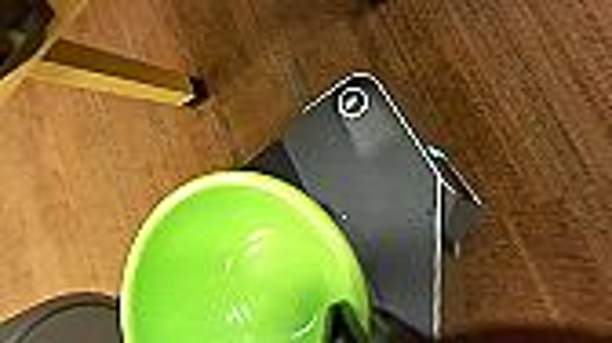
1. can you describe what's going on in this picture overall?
it's a view looking down at a brown wood-grain floor, with a shiny lime-green bowl close to the camera. behind the bowl is a flat dark grey object with a light edge and a small round ringed spot near its tip. a light wooden leg with a dark end comes in from the upper left.
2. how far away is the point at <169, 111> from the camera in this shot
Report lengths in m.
About 1.2 m from the camera.
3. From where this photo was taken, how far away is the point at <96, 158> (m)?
1.5 m or so.
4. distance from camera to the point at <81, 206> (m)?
Maybe 1.6 m.
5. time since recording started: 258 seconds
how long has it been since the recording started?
it's been 258 seconds since the recording started.
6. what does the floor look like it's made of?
it looks like wood, or something with a wood-grain finish.
